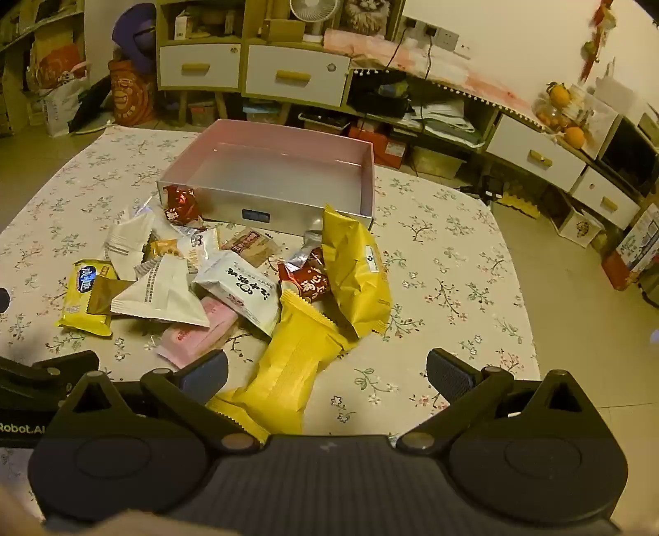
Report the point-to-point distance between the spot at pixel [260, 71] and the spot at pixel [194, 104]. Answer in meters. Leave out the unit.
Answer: 0.357
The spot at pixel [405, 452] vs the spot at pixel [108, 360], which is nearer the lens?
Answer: spot at pixel [405, 452]
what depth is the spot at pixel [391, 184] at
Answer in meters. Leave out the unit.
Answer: 0.458
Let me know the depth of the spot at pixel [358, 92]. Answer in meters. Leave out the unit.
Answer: 0.922
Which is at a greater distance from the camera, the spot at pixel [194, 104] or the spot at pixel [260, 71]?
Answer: spot at pixel [194, 104]
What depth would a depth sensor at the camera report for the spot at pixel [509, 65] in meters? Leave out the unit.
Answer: 0.894
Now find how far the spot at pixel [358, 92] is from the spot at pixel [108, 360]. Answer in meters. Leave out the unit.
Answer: 1.058
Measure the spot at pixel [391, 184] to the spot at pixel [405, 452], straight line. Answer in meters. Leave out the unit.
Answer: 0.453
